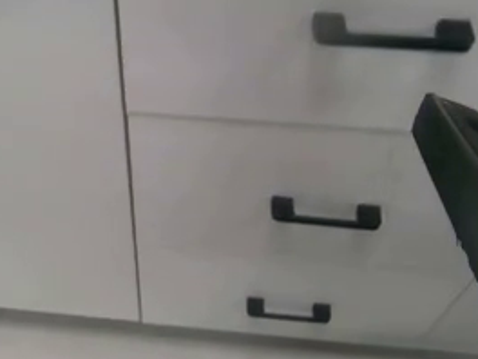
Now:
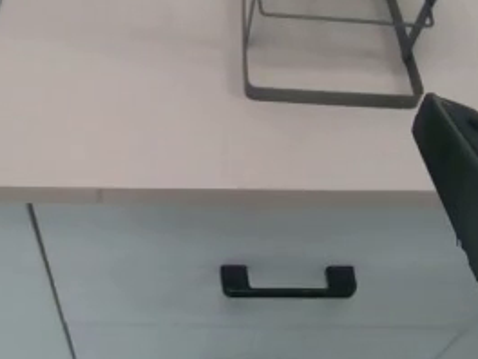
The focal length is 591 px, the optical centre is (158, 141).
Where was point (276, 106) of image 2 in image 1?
out of view
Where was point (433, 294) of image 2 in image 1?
out of view
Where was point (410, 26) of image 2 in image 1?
out of view
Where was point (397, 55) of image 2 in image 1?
out of view
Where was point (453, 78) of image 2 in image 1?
out of view
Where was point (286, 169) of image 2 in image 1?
out of view
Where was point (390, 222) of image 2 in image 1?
out of view
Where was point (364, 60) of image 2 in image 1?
out of view
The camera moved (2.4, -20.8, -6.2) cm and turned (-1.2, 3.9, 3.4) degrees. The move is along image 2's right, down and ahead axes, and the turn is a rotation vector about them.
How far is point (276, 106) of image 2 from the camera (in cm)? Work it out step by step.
Match in image 1: out of view, so can't triangulate
Depth by eye ~ 40.3 cm
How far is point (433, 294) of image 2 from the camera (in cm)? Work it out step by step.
Match in image 1: out of view, so can't triangulate
Depth by eye ~ 46.2 cm
